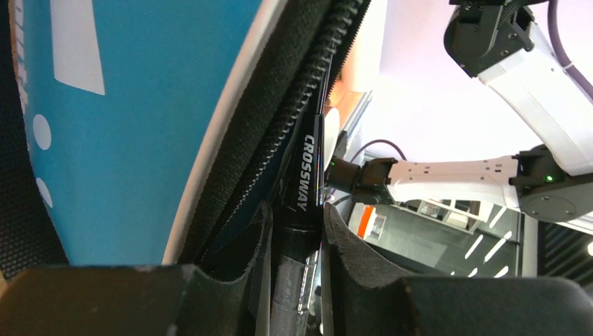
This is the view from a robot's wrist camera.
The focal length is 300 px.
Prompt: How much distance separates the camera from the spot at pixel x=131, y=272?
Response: ~3.3 centimetres

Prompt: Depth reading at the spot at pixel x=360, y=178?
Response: ~58.9 centimetres

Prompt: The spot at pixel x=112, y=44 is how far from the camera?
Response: ~10.6 centimetres

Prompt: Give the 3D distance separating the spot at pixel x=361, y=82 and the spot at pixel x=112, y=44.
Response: ~45.7 centimetres

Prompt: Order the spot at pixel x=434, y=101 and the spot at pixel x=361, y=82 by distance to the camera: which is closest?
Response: The spot at pixel x=361, y=82

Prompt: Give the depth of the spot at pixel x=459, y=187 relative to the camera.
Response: ~46.4 centimetres

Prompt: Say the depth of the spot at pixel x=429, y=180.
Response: ~49.5 centimetres

